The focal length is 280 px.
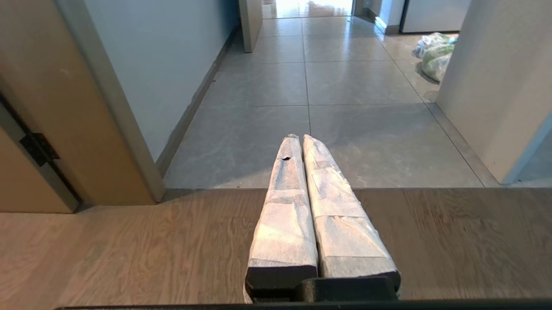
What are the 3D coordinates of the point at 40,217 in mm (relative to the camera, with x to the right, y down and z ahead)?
(-822, 204, 976)

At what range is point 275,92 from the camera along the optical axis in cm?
162.4

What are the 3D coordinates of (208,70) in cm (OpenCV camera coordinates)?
(-42.3, -55.8, 176.1)

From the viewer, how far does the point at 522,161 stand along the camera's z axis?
0.923 m

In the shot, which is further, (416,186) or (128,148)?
(416,186)

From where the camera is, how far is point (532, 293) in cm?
69.8

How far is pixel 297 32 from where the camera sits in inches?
97.79

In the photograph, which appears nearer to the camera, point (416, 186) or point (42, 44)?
point (42, 44)

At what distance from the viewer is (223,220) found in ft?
3.066

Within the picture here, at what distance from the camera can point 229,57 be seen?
210.4 cm

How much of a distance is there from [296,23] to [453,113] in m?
1.925

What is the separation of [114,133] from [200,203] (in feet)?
1.181

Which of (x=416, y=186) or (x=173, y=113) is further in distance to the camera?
(x=173, y=113)

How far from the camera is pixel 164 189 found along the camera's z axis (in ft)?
3.397

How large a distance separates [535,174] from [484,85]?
37.8 cm

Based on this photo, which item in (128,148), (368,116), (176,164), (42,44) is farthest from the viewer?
(368,116)

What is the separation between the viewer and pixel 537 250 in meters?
0.803

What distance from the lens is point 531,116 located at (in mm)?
865

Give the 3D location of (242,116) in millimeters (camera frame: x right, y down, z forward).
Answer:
(-173, -217, 1436)

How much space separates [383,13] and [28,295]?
2.809 m

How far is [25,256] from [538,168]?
1.789 metres

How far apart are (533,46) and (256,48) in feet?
5.748

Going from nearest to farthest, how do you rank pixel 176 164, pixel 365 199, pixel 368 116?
1. pixel 365 199
2. pixel 176 164
3. pixel 368 116
